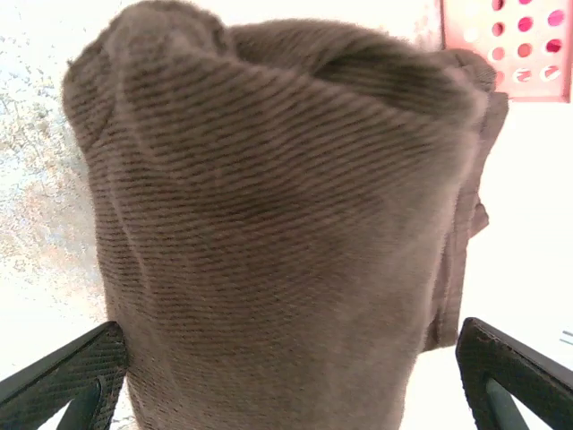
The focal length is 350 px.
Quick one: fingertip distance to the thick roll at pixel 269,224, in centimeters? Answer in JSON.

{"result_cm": 5.1}

